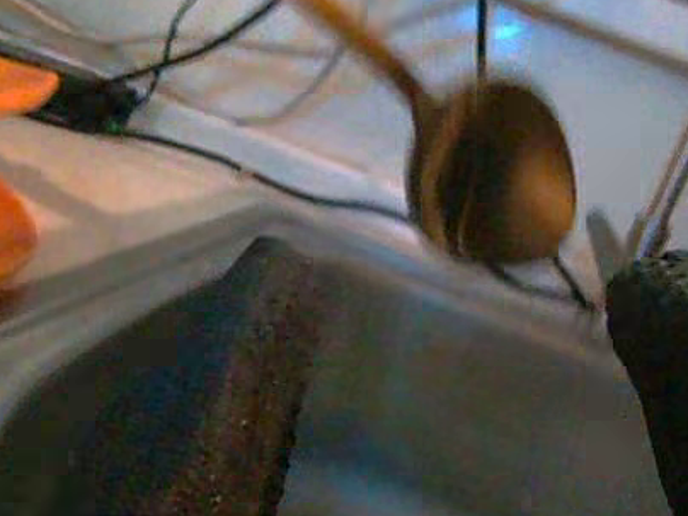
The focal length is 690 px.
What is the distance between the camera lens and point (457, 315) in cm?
45.9

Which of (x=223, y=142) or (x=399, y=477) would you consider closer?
(x=399, y=477)

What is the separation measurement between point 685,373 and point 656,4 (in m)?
0.456

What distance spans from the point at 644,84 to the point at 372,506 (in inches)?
14.15

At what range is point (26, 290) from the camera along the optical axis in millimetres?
266

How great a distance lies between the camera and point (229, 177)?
0.540m

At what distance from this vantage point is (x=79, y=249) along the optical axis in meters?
0.326

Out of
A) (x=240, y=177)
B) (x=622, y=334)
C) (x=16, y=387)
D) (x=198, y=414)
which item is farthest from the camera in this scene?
(x=240, y=177)

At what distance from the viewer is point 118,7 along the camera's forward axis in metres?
0.566

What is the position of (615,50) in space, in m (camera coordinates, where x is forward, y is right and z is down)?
(0.481, 0.202, -0.155)

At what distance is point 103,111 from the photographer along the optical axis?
0.537m

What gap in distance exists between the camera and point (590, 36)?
483mm

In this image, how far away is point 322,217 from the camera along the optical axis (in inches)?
20.52

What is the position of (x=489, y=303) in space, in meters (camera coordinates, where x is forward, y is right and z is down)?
(0.472, 0.102, 0.032)

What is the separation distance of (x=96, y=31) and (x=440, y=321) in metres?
0.371

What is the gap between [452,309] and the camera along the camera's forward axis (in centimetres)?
45.9

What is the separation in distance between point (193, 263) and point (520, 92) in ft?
0.804

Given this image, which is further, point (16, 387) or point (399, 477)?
point (399, 477)

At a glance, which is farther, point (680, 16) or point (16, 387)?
point (680, 16)

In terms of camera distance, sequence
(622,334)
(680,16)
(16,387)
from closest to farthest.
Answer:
1. (622,334)
2. (16,387)
3. (680,16)

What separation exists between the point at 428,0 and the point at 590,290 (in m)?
0.254

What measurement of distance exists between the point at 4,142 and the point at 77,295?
21.5 centimetres

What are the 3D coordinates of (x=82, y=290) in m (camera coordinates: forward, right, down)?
(0.284, -0.103, 0.012)
